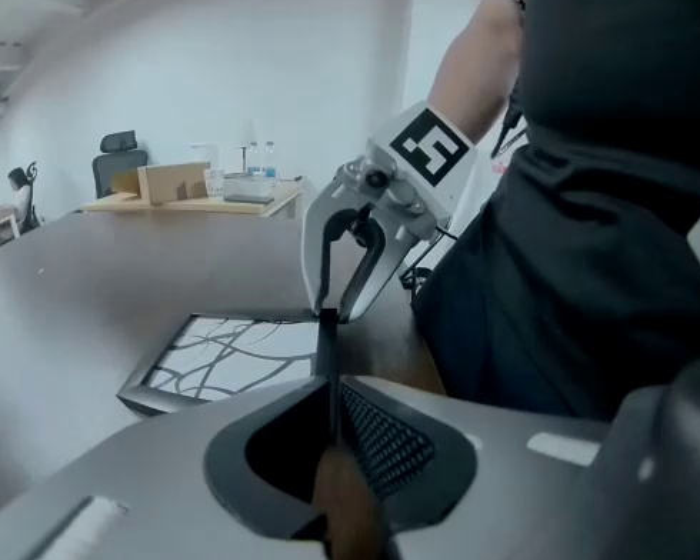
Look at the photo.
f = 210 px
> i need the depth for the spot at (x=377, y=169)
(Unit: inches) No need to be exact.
6 in
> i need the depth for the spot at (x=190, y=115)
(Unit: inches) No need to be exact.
42 in
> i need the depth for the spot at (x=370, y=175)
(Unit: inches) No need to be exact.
7 in
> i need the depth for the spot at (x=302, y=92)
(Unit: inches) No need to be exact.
43 in
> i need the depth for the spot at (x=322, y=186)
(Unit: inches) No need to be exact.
57 in
